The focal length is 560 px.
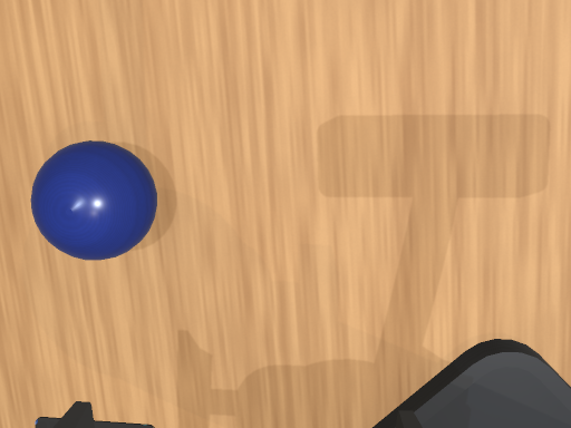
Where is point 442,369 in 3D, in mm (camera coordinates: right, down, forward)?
(63, 63, 227)

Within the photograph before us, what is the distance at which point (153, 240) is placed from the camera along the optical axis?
0.23 meters

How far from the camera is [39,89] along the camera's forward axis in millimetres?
217

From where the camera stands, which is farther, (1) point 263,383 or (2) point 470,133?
(1) point 263,383

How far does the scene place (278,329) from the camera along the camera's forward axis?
0.23 metres

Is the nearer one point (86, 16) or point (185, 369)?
point (86, 16)

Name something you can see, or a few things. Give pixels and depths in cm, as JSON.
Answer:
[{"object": "ball", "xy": [94, 200], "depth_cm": 18.1}]

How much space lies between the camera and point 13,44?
0.21m

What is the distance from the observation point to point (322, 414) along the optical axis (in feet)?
0.77

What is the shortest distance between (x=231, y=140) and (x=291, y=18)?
0.05 meters

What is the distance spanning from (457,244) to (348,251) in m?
0.04

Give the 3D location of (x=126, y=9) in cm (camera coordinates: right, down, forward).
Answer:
(-5.9, -7.6, 20.8)

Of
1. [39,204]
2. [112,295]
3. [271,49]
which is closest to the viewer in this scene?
[39,204]

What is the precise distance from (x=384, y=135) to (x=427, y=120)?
1.7 cm

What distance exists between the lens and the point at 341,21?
203mm

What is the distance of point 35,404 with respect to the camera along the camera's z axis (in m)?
0.24

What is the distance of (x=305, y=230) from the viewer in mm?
220

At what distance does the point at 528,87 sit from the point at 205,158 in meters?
0.12
